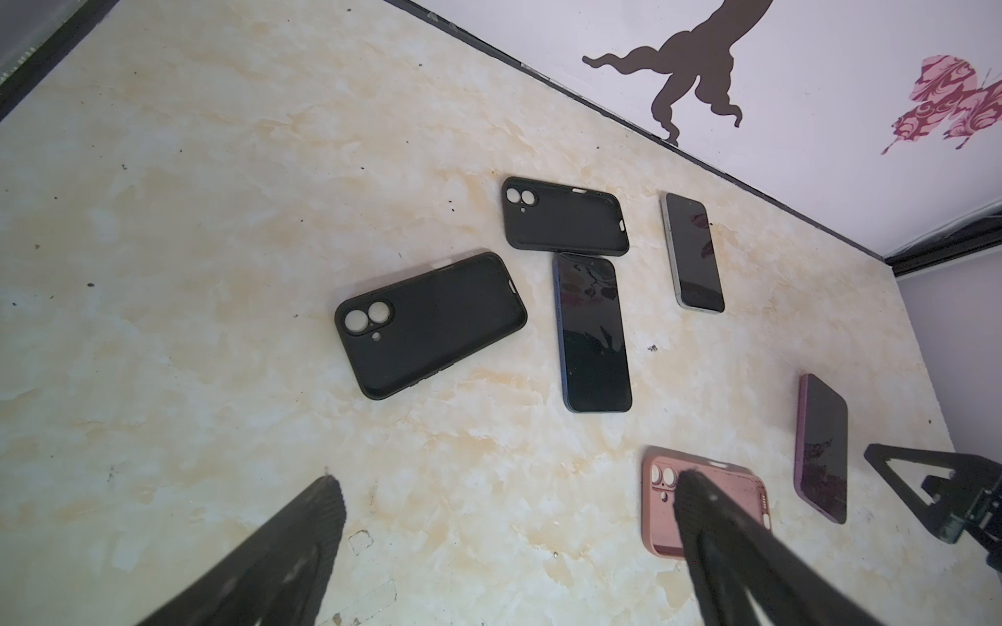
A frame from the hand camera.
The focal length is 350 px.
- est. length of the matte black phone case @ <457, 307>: 14.9 centimeters
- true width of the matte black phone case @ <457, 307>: 7.5 centimeters
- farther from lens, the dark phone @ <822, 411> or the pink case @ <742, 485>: The dark phone
